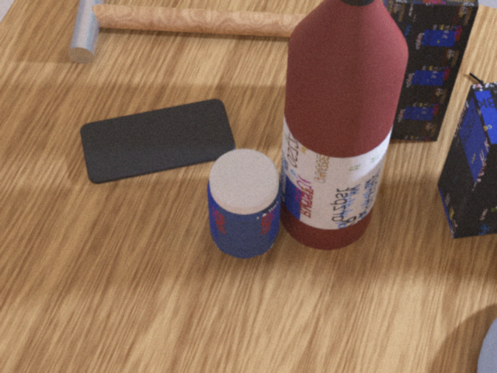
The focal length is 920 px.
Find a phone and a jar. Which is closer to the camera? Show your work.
Phone: pixel (156, 141), depth ≈ 90.5 cm
Jar: pixel (244, 203), depth ≈ 76.7 cm
Comparison: 76.7 < 90.5
Closer: jar
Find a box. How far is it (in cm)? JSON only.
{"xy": [429, 61], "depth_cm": 81.2}
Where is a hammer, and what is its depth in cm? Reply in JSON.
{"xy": [170, 21], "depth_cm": 96.9}
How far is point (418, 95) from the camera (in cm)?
85.4
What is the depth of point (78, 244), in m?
0.855
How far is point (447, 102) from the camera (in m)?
0.859
